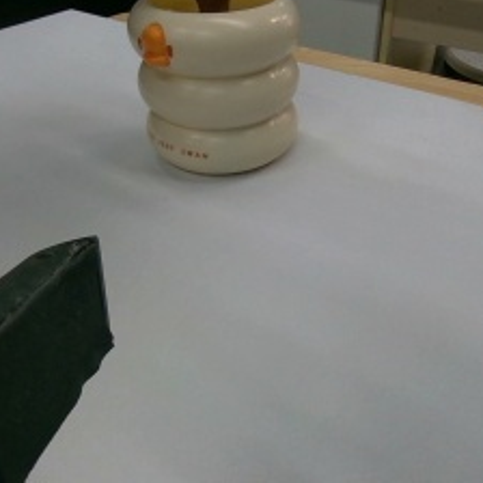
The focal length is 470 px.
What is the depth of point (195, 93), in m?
0.264
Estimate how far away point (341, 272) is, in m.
0.238
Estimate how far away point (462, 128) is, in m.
0.358
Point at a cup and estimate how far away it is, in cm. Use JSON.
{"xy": [216, 72], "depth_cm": 25.7}
